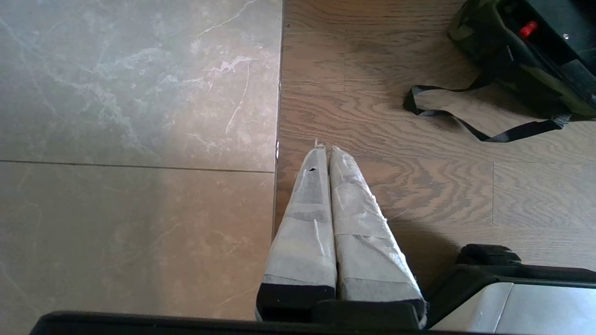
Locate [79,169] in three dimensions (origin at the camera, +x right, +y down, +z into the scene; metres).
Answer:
(-0.451, -0.006, 0.601)

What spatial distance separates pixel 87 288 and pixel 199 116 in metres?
0.415

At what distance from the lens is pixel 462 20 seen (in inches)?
22.47

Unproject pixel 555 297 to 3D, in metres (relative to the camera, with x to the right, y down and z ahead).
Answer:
(0.293, 0.145, 0.346)

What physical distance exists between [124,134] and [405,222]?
59.5 cm

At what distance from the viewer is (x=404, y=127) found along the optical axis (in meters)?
0.608

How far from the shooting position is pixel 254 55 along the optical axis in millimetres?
609

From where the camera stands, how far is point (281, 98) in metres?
0.608

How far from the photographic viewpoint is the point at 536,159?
0.607 metres

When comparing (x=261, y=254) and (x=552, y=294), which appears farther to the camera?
(x=261, y=254)

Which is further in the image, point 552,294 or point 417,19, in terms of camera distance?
point 417,19

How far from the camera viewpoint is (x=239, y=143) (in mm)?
603

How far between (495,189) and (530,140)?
125 mm

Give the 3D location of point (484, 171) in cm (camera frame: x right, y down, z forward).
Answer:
(37.1, -0.1, 60.6)

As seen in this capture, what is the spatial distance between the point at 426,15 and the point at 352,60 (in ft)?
0.590

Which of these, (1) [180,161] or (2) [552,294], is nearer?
(2) [552,294]

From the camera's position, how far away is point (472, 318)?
35.0 centimetres

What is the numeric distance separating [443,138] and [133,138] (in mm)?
626

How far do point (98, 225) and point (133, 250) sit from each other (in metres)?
0.088

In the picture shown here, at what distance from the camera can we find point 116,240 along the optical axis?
1.962ft

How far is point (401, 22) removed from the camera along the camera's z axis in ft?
2.017
